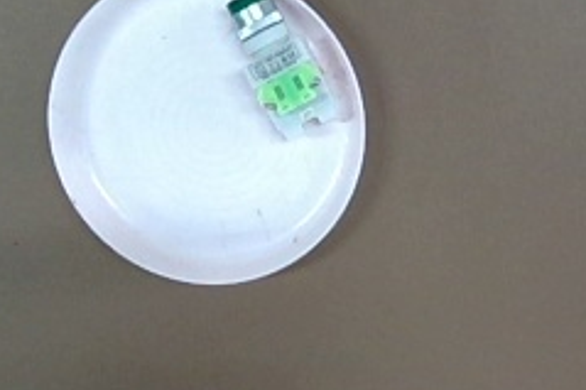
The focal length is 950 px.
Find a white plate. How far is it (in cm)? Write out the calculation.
Position in the image: (177, 170)
Opposite edges: (50, 123), (364, 123)
Apparent size = 364 - 50 = 314 px
Actual size ~ 18.4 cm
Depth = focal length * actual size / apparent size = 950 * 18.4 / 314 = 55.7 cm
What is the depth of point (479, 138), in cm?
55.8
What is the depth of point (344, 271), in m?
0.581
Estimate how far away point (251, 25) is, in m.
0.524
